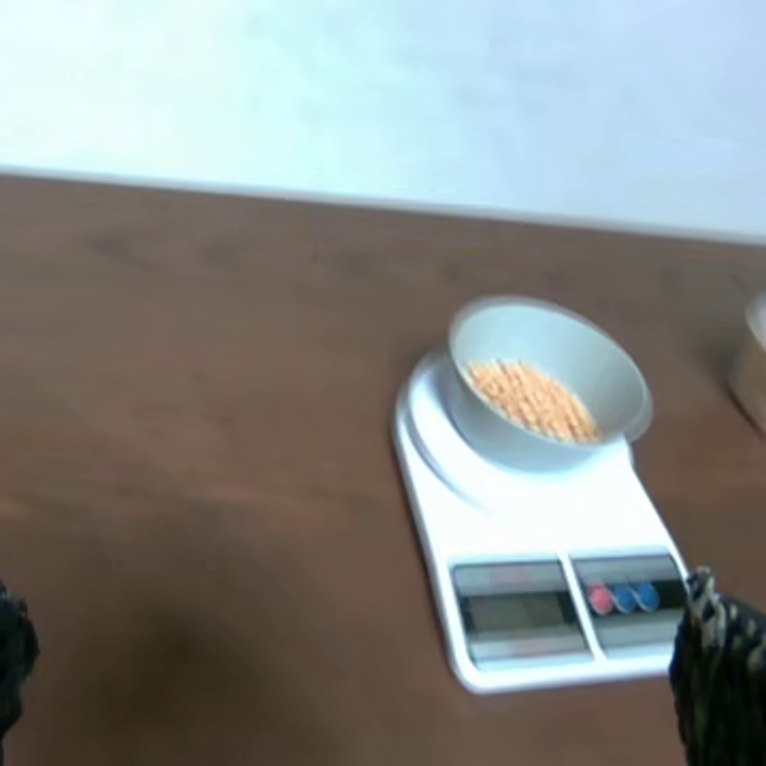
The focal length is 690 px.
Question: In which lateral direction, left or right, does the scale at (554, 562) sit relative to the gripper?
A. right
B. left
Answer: A

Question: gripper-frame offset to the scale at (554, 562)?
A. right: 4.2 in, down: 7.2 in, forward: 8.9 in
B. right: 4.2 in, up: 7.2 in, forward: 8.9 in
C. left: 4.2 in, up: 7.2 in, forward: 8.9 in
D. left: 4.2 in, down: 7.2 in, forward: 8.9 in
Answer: A

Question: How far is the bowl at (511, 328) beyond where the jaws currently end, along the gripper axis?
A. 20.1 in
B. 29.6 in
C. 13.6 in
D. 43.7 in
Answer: C

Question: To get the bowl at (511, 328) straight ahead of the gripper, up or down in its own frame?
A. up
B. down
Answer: B

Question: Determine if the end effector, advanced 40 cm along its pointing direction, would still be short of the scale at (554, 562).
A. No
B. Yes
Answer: A

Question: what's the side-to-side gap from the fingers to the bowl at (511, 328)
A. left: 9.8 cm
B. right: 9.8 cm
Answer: B

